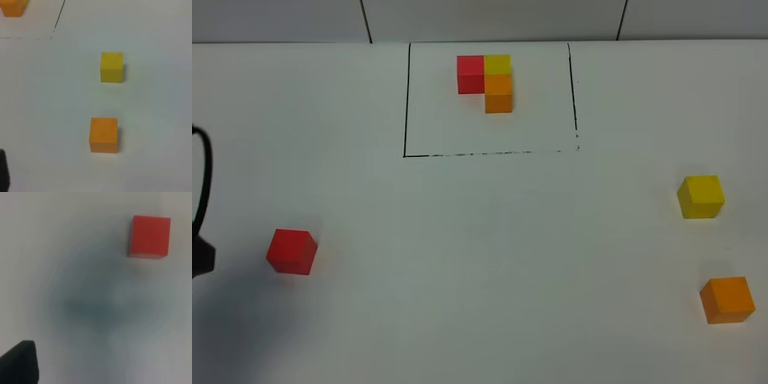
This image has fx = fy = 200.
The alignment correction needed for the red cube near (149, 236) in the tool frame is 33 millimeters right and 29 millimeters up.
